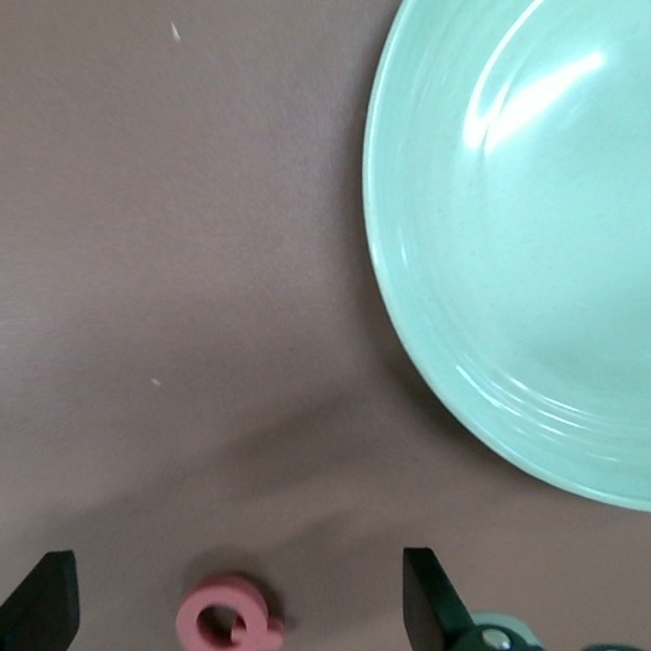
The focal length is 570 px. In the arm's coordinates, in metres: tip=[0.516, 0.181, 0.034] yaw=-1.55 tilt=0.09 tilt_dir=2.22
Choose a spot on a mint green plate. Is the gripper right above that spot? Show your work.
Mint green plate: pixel (556, 140)
Spot straight below the gripper: (253, 505)
Gap right in the picture ≈ 0.096 m
Gap up in the picture ≈ 0.120 m
Picture right, in the arm's axes = (cos(yaw), sin(yaw)) = (cos(-1.55), sin(-1.55)) = (0.021, -1.000)
Picture up, in the arm's axes = (-sin(yaw), cos(yaw)) = (1.000, 0.021)
Move = gap right × picture right + gap up × picture up = 0.096 × (0.021, -1.000) + 0.120 × (1.000, 0.021) = (0.122, -0.093) m
New position = tip + move = (0.516, 0.181) + (0.122, -0.093) = (0.638, 0.088) m
Distance to move = √(0.122² + (-0.093)²) = 0.153 m
Lined up (within 0.02 m)? 0.153 ≥ 0.02, so no
